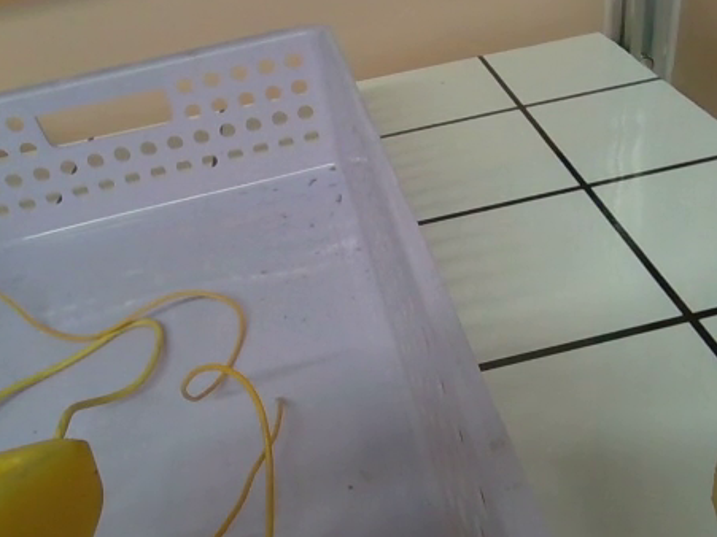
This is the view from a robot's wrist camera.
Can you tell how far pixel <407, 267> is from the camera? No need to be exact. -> 17 centimeters
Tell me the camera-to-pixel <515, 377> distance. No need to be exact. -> 23 centimeters
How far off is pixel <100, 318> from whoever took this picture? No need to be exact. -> 30 centimeters
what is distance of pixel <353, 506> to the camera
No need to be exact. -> 20 centimeters
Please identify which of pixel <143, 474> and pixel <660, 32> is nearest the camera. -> pixel <143, 474>
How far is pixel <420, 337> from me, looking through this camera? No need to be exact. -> 17 centimeters
